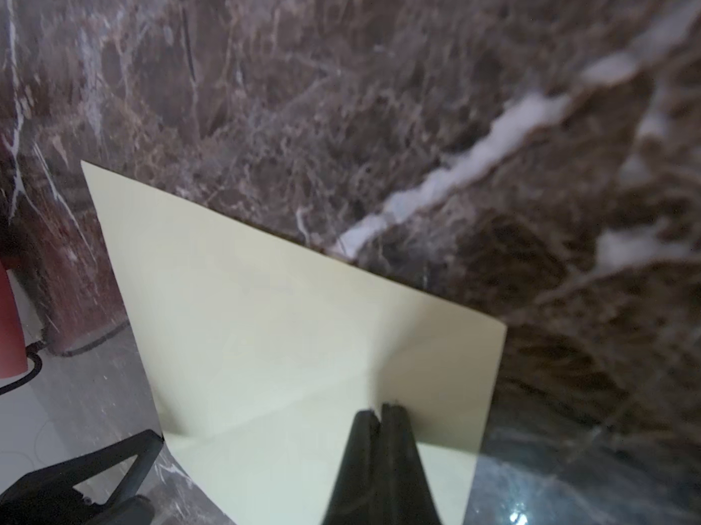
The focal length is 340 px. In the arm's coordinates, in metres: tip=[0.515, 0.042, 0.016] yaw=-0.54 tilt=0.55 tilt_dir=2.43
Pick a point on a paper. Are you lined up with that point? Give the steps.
Paper: pixel (280, 341)
Spot straight below the gripper: (388, 418)
Error right in the image: about -0.043 m
Error up in the image: about 0.007 m
Image right, in the arm's axes = (cos(yaw), sin(yaw)) = (cos(-0.54), sin(-0.54)) = (0.858, -0.514)
Image up, in the arm's axes = (-sin(yaw), cos(yaw)) = (0.514, 0.858)
Move = error right * image right + error up * image up = -0.043 * (0.858, -0.514) + 0.007 * (0.514, 0.858) = (-0.033, 0.028) m
Goal = tip + move = (0.515, 0.042) + (-0.033, 0.028) = (0.482, 0.070) m
Length of the move = sqrt((-0.033)^2 + 0.028^2) = 0.043 m
Lined up (within 0.02 m)? 0.043 >= 0.02, so no
